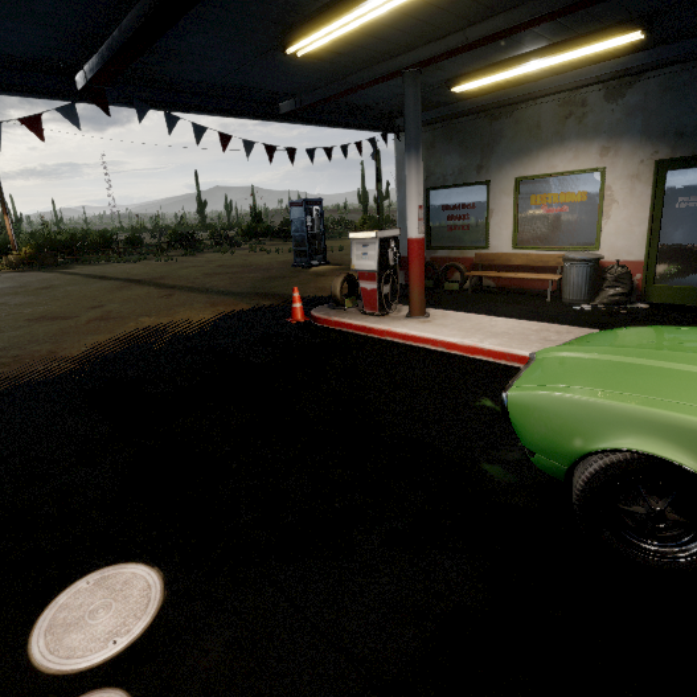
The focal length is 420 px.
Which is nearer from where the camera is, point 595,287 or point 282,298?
point 595,287

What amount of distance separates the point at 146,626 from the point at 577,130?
390 inches

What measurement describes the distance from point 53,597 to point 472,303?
830 centimetres

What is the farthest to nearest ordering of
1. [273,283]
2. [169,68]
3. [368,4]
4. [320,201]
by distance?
[320,201]
[273,283]
[169,68]
[368,4]

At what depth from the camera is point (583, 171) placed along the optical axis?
8317 millimetres

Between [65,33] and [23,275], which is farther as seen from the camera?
[23,275]

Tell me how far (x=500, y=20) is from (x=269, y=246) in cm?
2635

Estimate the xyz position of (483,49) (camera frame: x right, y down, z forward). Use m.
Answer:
(2.03, -4.57, 6.27)

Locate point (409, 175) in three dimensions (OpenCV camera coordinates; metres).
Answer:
(0.96, -2.84, 6.74)

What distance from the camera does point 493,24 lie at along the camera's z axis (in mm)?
5149

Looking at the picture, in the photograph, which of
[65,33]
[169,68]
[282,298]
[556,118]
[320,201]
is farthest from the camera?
[320,201]

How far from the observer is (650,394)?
246 cm

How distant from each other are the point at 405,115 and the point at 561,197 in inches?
165

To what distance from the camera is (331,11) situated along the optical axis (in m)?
4.45

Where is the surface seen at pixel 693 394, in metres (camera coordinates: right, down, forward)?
(1.84, 0.23, 2.40)

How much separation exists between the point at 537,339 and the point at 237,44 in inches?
221

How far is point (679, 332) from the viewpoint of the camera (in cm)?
345

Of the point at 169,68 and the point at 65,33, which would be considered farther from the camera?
the point at 169,68

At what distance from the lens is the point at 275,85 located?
7004mm

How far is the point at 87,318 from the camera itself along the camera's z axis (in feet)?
32.8

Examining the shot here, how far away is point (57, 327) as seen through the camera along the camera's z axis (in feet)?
30.4

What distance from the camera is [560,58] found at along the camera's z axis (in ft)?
21.0

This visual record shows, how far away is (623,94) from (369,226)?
108 feet
